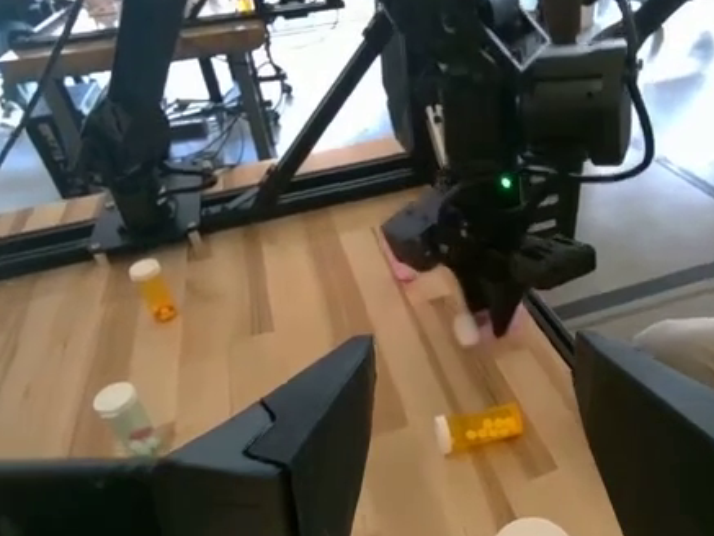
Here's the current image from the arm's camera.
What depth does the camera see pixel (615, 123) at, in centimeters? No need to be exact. approx. 31cm
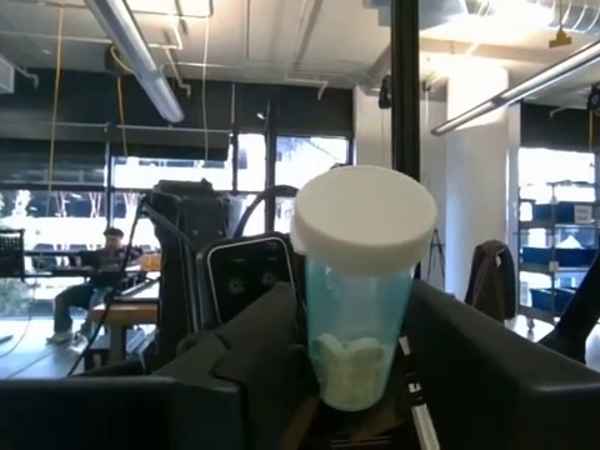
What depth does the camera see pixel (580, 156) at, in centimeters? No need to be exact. approx. 466cm
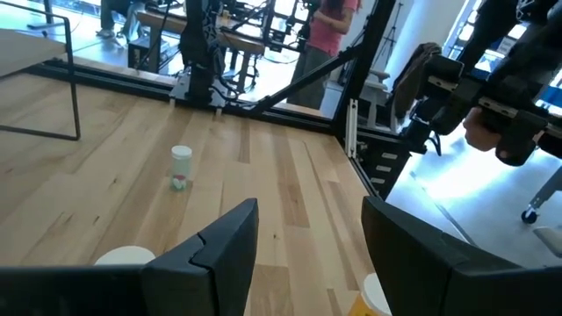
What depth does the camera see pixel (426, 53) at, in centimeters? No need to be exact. approx. 214cm
